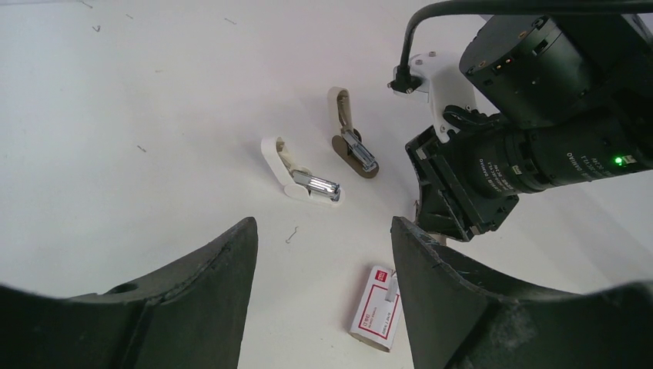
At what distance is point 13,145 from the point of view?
1.072 ft

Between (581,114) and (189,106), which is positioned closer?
(581,114)

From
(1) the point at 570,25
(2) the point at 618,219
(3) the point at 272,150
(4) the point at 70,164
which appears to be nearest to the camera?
(1) the point at 570,25

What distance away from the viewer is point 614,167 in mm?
186

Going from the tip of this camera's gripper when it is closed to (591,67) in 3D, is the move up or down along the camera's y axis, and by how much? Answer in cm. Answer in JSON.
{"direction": "up", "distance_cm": 7.8}

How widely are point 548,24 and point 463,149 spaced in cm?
11.3

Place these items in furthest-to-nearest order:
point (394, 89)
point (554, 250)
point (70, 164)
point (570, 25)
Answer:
point (554, 250)
point (70, 164)
point (394, 89)
point (570, 25)

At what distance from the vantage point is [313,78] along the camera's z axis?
47.9cm

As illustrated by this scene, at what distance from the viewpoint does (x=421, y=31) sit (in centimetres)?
62.0

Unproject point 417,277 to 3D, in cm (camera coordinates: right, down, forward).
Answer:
(2.9, 3.0, 10.8)

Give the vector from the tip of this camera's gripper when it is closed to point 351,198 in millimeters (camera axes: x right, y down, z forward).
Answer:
(27, -5, 224)

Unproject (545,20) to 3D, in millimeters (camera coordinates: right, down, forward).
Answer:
(103, -80, 157)

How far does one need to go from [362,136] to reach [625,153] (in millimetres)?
285

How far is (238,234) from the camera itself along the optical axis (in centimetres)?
11.9

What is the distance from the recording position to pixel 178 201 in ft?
1.080

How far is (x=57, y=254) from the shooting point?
0.917 feet

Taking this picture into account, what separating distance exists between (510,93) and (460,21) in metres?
0.599

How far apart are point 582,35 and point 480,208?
0.138 m

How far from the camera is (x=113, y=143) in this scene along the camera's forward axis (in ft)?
1.154

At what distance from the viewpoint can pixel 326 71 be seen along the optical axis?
0.495m

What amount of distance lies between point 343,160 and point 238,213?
0.460 feet

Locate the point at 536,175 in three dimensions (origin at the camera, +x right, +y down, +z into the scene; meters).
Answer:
(0.138, -0.008, 0.220)

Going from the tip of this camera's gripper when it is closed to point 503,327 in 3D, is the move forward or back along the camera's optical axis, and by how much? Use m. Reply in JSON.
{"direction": "back", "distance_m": 0.094}

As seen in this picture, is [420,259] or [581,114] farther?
[581,114]

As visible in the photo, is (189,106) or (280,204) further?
(189,106)

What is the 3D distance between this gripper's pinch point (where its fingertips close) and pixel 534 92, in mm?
131

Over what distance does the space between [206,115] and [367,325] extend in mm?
297
